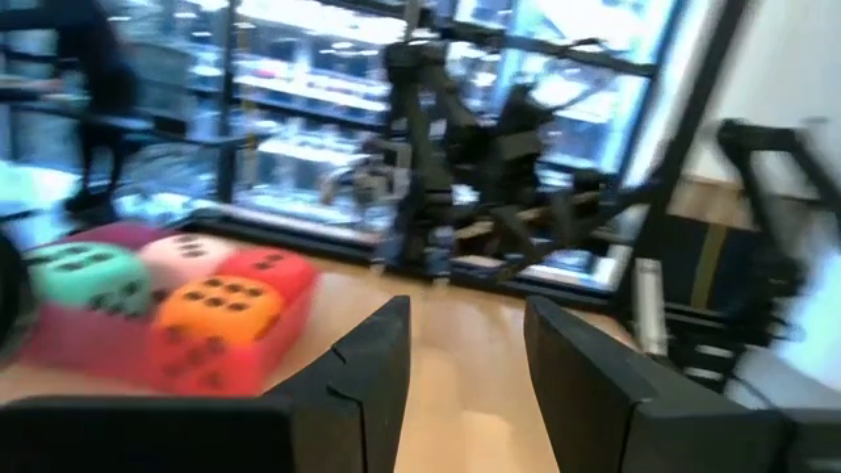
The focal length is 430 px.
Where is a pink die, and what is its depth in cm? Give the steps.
Position in the image: (181, 258)
Opposite edges: (151, 274), (218, 239)
Apparent span = sqrt((218 - 151)^2 + (274 - 239)^2) = 76 px
Physical span ≈ 7.9 cm
Distance = focal length * physical span / apparent span = 430 * 7.9 / 76 = 44.7 cm
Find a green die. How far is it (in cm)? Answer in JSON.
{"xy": [92, 276], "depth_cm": 35.8}
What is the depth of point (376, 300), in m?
0.610
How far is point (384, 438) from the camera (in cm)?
7.3
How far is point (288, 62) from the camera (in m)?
2.965
